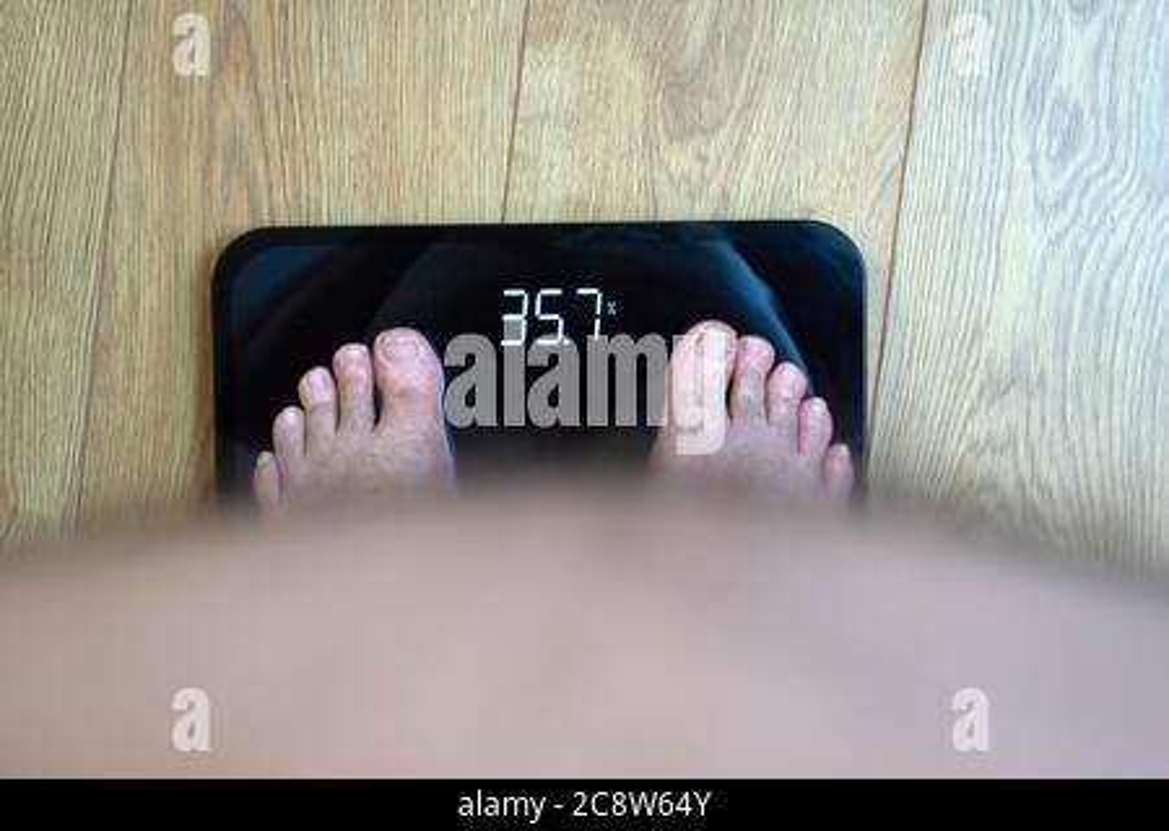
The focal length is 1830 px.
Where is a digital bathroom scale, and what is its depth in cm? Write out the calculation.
Location: (520, 310)
Endpoints: (214, 331), (863, 299)
Size in pixels = sqrt((863 - 214)^2 + (331 - 299)^2) = 650 px
True size: about 30.0 cm
Depth = focal length * true size / size in pixels = 1830 * 30.0 / 650 = 84.5 cm
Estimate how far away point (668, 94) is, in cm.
85.0
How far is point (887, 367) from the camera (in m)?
0.84
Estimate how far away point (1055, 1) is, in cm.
84.1
